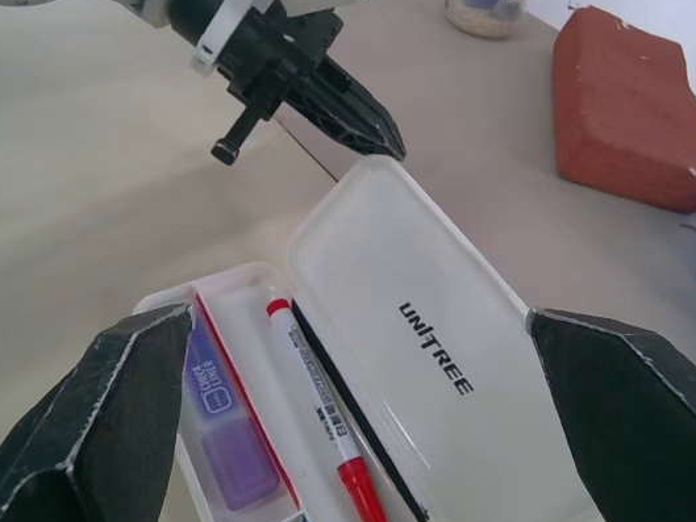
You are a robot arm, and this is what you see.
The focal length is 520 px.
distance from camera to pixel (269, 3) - 0.232 m.
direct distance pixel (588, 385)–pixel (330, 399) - 0.194 m.
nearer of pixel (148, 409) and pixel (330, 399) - Pixel (148, 409).
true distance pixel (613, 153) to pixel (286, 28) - 0.286 m.
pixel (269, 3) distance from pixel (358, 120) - 0.070 m.
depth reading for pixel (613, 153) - 0.408 m.
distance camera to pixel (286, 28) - 0.245 m.
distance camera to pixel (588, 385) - 0.084 m.
